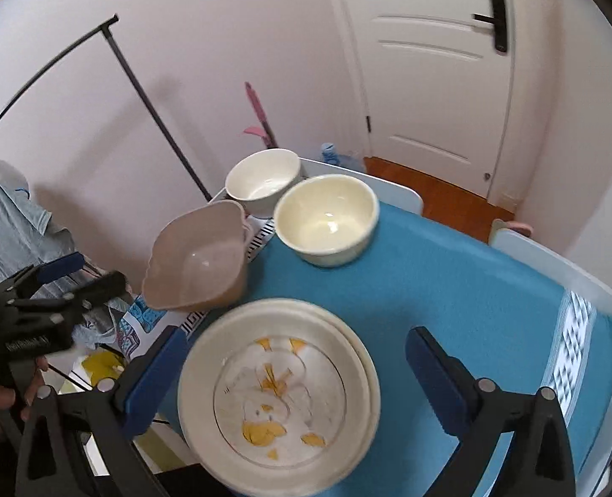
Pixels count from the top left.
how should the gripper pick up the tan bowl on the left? Pinch it gently by the rim and keep it level as you lift.
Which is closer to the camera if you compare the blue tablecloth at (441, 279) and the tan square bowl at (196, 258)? the blue tablecloth
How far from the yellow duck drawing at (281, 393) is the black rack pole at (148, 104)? around 62.7 cm
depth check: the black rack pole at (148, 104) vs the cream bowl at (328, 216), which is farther the black rack pole
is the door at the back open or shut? The door looks shut.
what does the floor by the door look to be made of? reddish-brown wood or laminate
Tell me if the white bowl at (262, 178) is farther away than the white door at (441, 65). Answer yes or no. no
